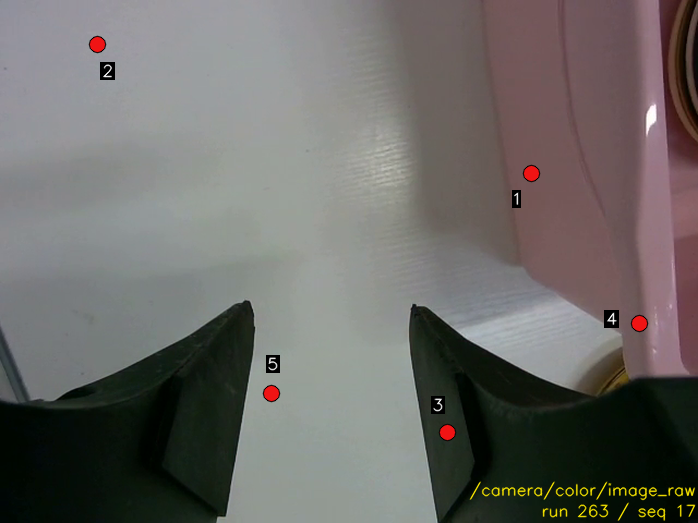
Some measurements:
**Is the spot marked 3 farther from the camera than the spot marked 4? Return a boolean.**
False

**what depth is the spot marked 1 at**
251 mm

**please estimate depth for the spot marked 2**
239 mm

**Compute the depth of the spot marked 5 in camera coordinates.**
297 mm

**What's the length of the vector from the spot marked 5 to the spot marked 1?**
222 mm

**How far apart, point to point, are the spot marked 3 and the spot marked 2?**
272 mm

